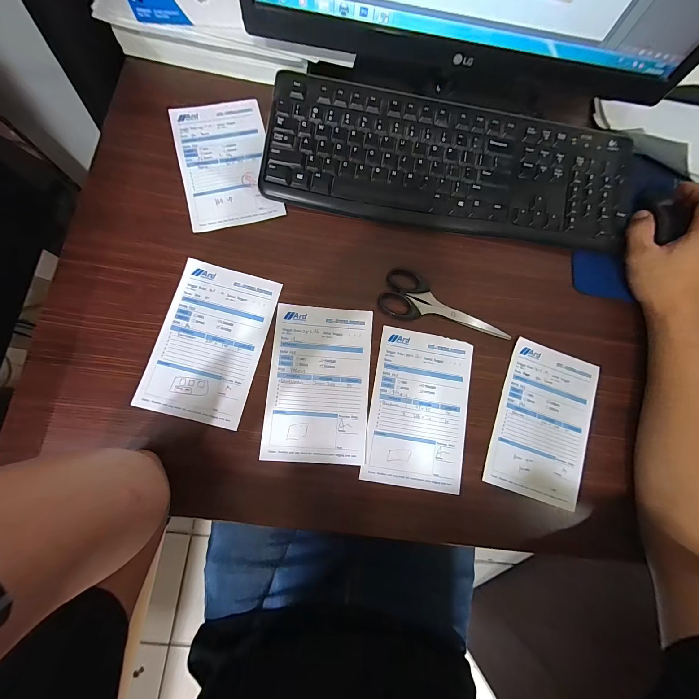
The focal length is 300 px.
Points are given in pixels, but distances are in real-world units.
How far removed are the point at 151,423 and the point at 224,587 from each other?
11.25 inches

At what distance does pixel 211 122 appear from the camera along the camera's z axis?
36.0 cm

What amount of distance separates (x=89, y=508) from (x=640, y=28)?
523 mm

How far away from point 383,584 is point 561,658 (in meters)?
0.706

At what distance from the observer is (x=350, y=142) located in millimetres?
338

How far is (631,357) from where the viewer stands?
0.344 m

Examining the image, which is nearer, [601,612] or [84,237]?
[84,237]

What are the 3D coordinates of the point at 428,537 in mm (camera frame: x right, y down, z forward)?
(112, 266, 419)

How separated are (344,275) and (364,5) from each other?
240 mm

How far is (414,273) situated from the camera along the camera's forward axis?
34.1 centimetres

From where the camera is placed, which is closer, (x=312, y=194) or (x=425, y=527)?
(x=312, y=194)

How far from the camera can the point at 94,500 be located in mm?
122

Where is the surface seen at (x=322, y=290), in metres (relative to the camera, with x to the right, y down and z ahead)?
(-0.031, -0.067, 0.337)

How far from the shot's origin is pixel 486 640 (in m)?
0.826

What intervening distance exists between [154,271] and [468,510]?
488 millimetres

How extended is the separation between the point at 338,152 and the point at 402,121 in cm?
8.4

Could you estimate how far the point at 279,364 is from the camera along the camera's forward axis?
0.313m

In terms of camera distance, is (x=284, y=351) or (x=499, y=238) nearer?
(x=284, y=351)

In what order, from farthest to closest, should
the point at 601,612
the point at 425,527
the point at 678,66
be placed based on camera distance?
1. the point at 601,612
2. the point at 425,527
3. the point at 678,66

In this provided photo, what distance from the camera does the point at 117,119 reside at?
1.185 feet

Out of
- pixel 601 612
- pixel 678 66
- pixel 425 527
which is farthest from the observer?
pixel 601 612

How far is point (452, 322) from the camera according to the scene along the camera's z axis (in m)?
0.336

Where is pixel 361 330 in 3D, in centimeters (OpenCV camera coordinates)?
(1.3, -2.1, 32.7)
